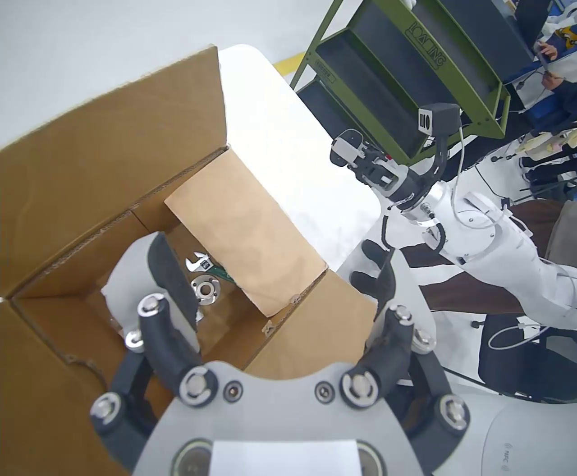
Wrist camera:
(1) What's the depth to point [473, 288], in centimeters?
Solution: Approx. 74.8 centimeters
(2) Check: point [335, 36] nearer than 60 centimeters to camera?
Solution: No
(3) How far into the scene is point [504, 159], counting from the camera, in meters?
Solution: Approx. 2.349 meters
